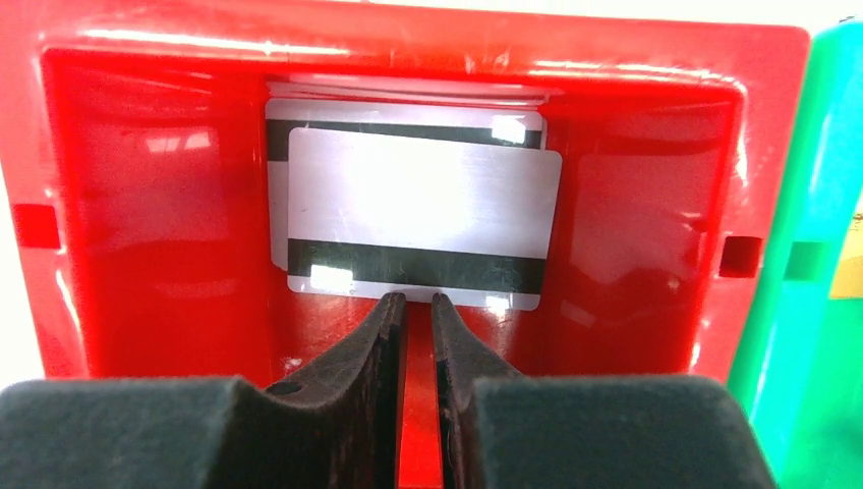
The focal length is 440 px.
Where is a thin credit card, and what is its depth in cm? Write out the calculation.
Pixel: (420, 214)
Edges: (288, 209), (550, 230)
Size in pixels = √((550 − 288)² + (230 − 209)²) = 263 px
Physical size ≈ 8.1 cm
Distance = focal length × physical size / size in pixels = 440 × 8.1 / 263 = 13.6 cm
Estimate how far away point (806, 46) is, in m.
0.061
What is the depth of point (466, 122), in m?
0.129
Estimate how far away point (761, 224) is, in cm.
6.8
